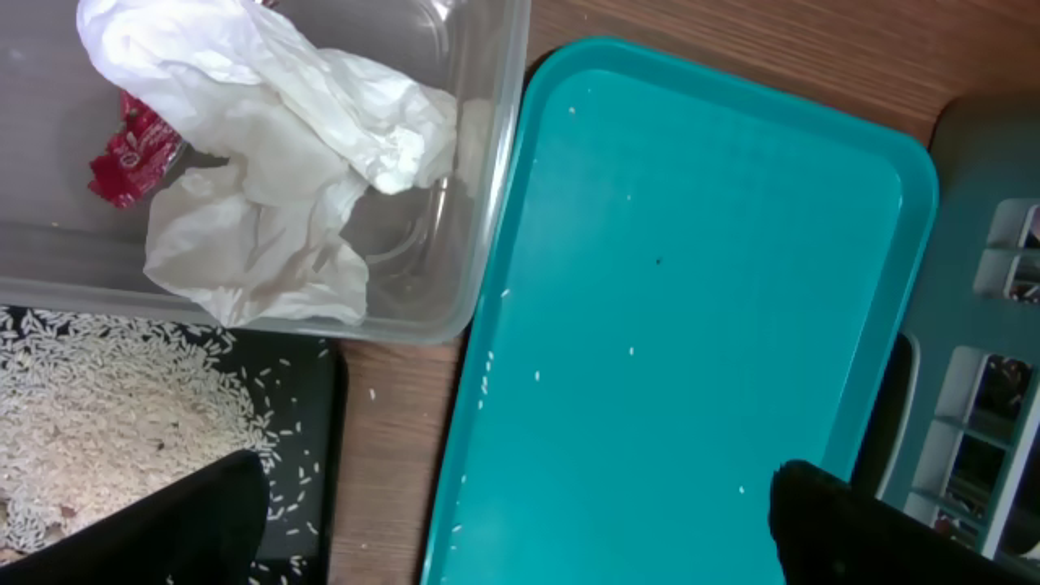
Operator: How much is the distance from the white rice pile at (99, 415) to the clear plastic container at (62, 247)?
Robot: Roughly 91 millimetres.
